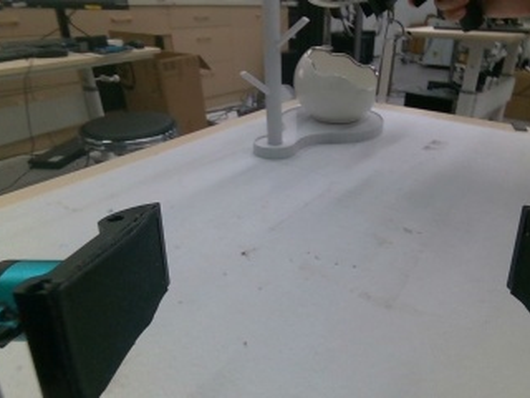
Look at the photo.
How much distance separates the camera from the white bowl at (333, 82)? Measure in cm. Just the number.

51.0

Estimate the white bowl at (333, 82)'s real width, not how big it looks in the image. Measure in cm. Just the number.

12.4

